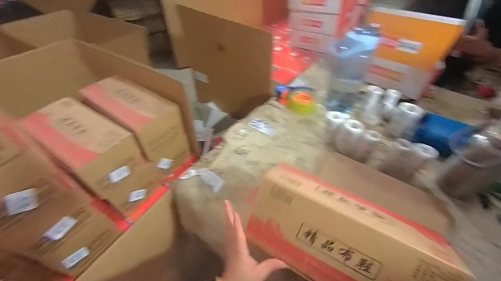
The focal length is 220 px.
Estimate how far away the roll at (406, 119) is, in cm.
69.6
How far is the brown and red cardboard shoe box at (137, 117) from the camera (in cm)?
65.6
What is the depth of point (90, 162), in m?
0.52
